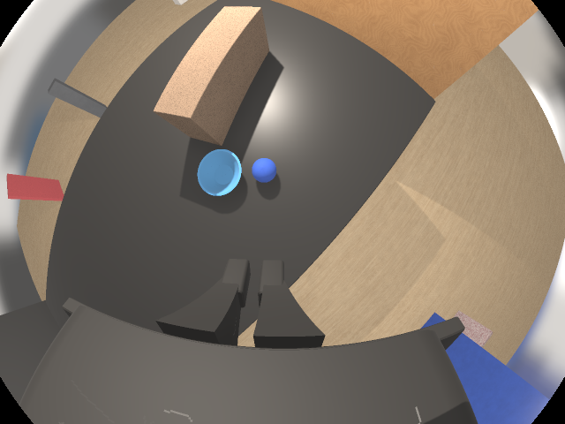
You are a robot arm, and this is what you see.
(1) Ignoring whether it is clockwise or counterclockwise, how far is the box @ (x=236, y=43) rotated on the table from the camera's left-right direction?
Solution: 70°
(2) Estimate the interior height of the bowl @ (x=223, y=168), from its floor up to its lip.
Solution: 1.1 inches
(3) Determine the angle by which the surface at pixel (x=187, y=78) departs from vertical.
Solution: 90°
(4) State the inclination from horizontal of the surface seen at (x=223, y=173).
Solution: 0°
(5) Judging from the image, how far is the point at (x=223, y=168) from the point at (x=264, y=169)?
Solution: 3.7 inches
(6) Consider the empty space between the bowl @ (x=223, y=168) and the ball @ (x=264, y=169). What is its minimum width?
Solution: 0.7 inches
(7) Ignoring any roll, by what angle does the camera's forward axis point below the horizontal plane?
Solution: 87°
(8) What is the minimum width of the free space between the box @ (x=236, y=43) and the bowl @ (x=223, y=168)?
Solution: 0.7 inches
